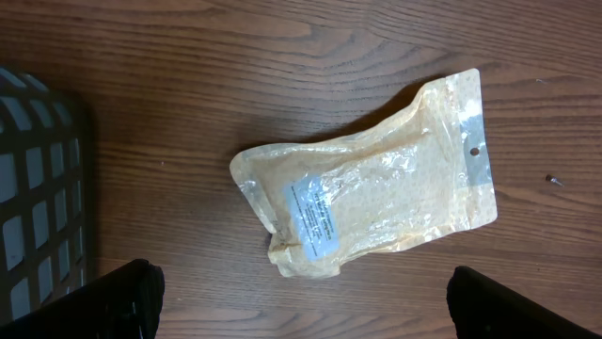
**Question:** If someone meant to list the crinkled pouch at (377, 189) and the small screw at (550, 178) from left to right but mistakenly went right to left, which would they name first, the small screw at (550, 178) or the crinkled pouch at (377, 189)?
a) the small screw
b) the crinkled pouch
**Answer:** a

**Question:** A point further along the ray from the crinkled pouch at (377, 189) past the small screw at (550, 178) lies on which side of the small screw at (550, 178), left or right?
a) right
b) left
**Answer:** a

